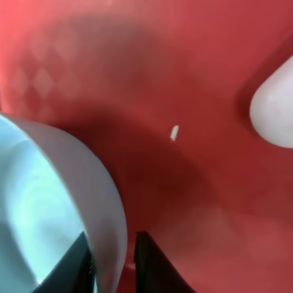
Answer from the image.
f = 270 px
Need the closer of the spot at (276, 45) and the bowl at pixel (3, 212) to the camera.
the spot at (276, 45)
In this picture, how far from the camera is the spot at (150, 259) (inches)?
approximately 2.7 in
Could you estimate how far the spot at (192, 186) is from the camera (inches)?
approximately 4.2 in
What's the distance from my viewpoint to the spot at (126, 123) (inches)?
approximately 4.4 in
